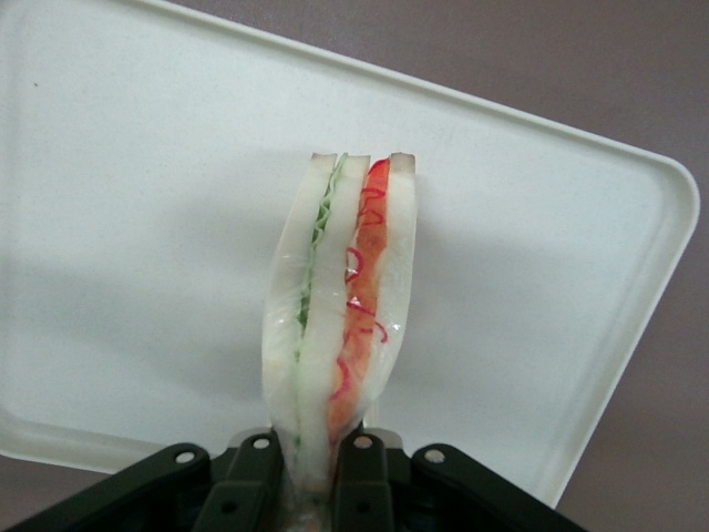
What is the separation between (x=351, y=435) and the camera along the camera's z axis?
4.81 inches

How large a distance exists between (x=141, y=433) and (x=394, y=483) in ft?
0.74

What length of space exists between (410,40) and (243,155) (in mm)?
103

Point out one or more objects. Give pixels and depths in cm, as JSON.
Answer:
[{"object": "sandwich", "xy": [341, 321], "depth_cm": 13.9}, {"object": "tray", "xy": [134, 200], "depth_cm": 22.8}]

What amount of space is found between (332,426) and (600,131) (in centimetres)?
21.2

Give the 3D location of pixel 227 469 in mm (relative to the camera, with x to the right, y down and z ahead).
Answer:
(-34, 52, 112)

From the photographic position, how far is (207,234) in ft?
0.77

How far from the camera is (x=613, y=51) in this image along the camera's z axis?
0.22 metres

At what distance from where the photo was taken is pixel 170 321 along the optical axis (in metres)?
0.25

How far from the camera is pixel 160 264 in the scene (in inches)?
9.43

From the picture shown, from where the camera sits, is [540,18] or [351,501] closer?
[351,501]

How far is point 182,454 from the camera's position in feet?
0.36

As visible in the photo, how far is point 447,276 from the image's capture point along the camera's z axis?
0.25 meters

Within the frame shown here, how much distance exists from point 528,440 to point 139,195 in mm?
284

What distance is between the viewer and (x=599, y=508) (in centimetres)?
30.9

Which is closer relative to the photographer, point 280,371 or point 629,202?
point 280,371

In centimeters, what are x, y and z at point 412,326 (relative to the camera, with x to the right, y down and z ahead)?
(3.3, 3.3, 25.8)

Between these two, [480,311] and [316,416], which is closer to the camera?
[316,416]
